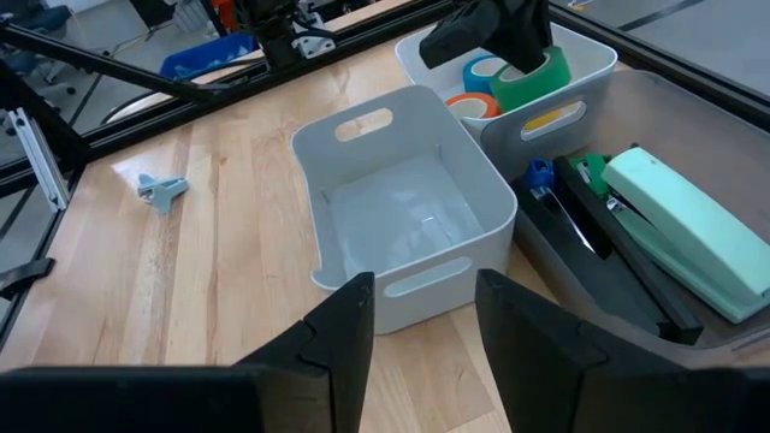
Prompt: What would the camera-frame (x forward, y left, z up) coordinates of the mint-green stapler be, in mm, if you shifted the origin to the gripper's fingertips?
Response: (122, -175, 7)

